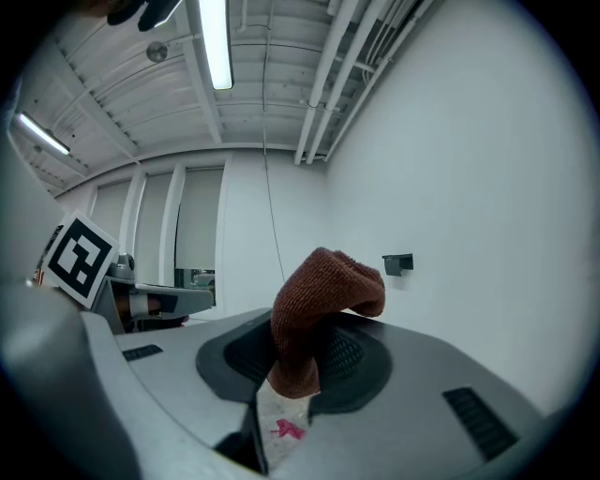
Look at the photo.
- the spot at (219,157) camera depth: 183.7 centimetres.
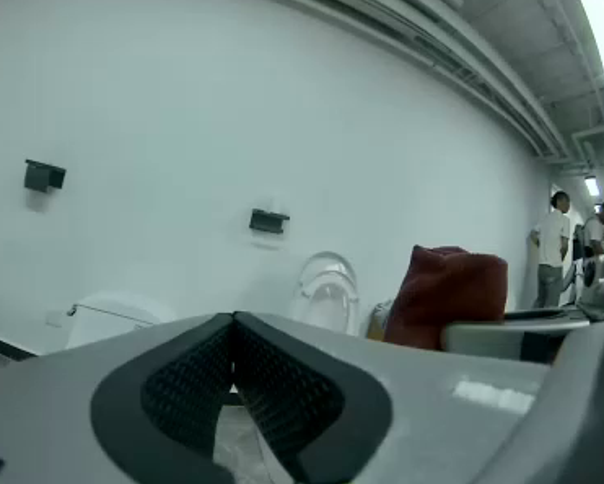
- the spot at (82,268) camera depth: 90.2 centimetres.
